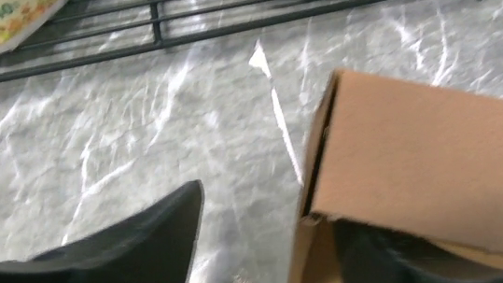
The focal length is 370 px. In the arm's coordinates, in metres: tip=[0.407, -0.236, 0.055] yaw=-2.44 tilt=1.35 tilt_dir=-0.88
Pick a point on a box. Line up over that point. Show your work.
Box: pixel (465, 179)
Going straight down, the gripper lands at: (267, 218)
Offset right in the picture ~ 0.050 m
Offset up in the picture ~ -0.019 m, after correcting for the viewing angle (in raw pixels, the point is above the landing spot)
Picture right, in the arm's axes = (cos(yaw), sin(yaw)) = (cos(-2.44), sin(-2.44)) = (-0.764, -0.645)
Picture up, in the arm's axes = (-sin(yaw), cos(yaw)) = (0.645, -0.764)
Move = offset right * picture right + offset up * picture up = 0.050 * (-0.764, -0.645) + (-0.019) * (0.645, -0.764) = (-0.050, -0.018) m
Target = tip + move = (0.407, -0.236) + (-0.050, -0.018) = (0.357, -0.254) m
Length of the move = sqrt((-0.050)**2 + (-0.018)**2) = 0.053 m
Lined up before the move (within 0.02 m)? 0.053 >= 0.02, so no
